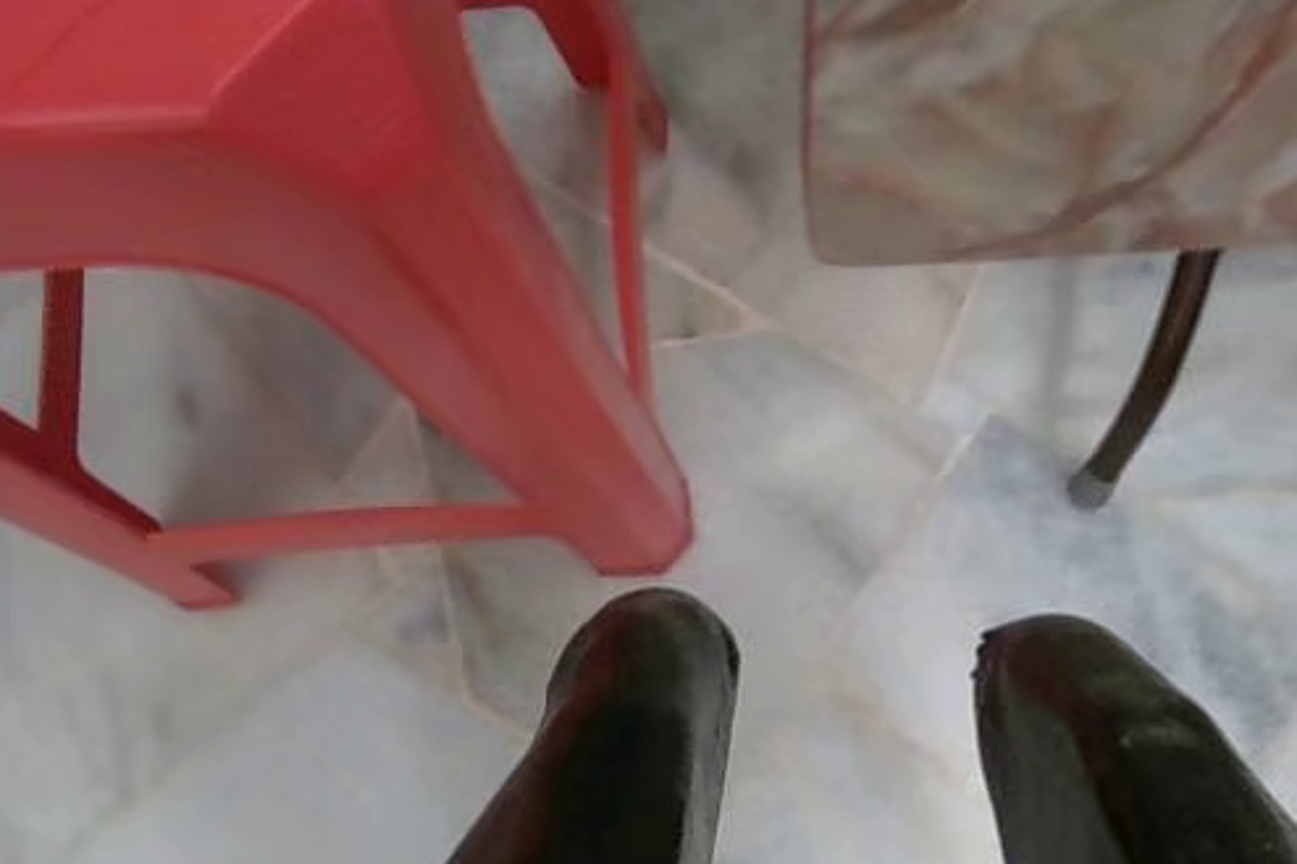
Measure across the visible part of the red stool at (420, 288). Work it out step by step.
Actual span ≈ 32.4 cm
Edge pixels: (48, 288), (641, 288)
Span in the image = 641 - 48 = 593 px
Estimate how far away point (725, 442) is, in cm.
68.5
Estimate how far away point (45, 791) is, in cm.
65.0
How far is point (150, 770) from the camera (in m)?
0.65
